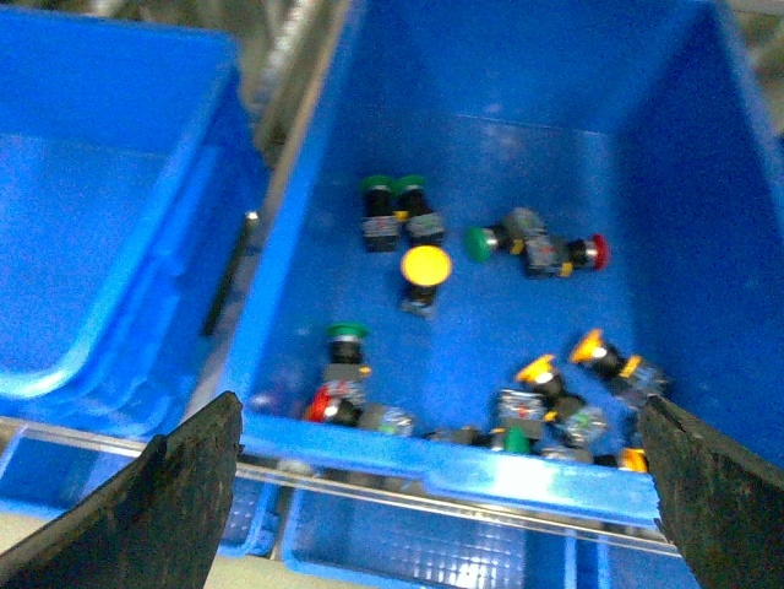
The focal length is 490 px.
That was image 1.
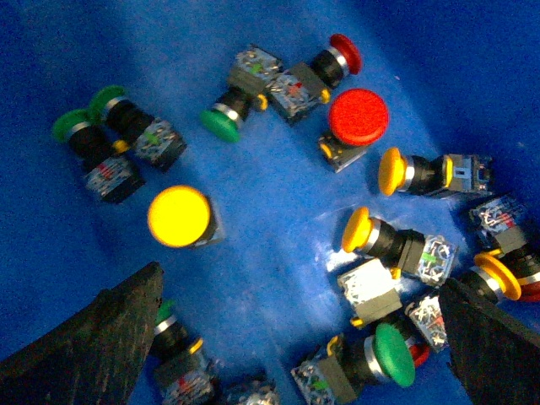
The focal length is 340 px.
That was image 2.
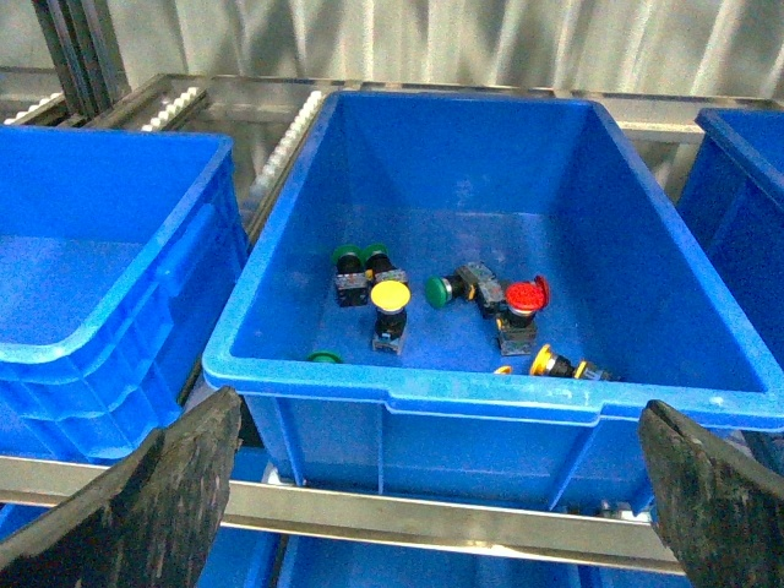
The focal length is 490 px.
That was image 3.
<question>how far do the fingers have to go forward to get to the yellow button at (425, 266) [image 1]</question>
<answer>315 mm</answer>
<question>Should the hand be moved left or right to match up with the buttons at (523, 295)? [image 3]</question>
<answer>right</answer>
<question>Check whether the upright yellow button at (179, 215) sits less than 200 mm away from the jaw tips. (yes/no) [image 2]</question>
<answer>yes</answer>
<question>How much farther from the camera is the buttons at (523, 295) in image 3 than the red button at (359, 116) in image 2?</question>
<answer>301 mm</answer>
